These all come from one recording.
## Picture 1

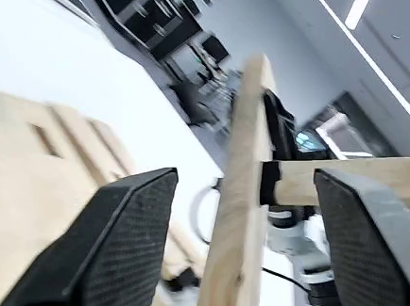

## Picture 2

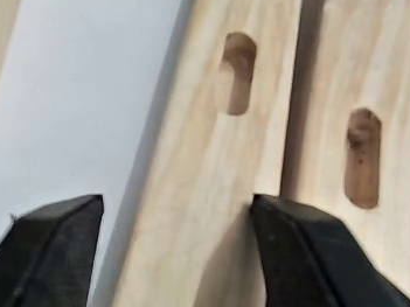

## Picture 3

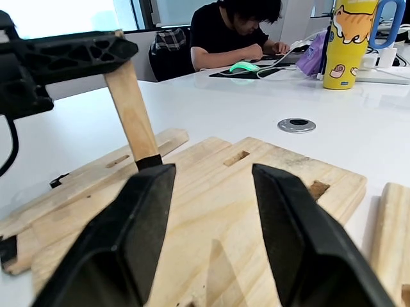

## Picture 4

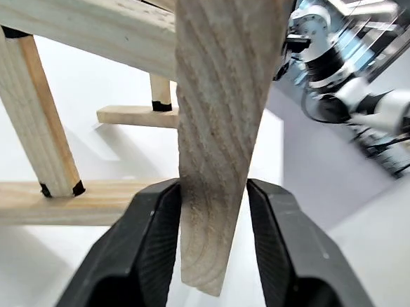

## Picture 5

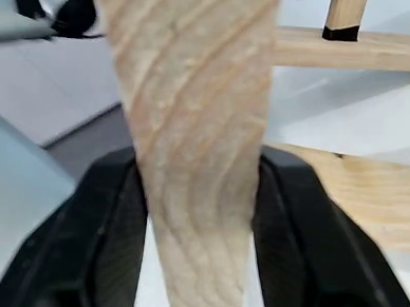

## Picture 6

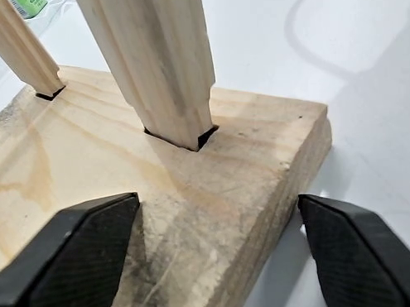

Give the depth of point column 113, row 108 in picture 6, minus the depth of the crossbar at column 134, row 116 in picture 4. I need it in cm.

-17.5

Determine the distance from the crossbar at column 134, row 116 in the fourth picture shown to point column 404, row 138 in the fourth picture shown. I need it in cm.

43.1

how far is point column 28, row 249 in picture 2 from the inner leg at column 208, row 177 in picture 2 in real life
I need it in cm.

5.3

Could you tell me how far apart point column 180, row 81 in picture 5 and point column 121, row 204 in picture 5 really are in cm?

2.9

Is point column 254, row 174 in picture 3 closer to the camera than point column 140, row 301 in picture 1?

no

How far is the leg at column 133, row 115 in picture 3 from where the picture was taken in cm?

17.9

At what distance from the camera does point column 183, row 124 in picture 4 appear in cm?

8.3

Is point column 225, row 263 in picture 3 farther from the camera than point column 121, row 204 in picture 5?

yes

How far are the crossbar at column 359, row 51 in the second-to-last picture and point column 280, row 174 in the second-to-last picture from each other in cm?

24.1

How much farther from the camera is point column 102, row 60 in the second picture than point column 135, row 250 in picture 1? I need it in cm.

5.2

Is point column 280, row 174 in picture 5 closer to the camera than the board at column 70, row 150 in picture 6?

yes

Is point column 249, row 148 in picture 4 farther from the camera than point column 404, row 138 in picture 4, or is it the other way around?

point column 404, row 138 in picture 4

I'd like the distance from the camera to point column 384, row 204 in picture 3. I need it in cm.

15.3

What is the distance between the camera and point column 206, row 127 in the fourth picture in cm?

8.1

